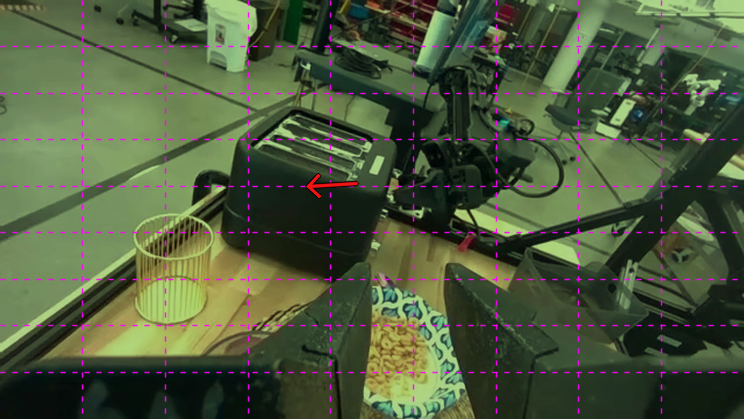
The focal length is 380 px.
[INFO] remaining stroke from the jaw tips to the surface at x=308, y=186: 38.4cm
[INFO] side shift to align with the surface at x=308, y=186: left 10.0cm
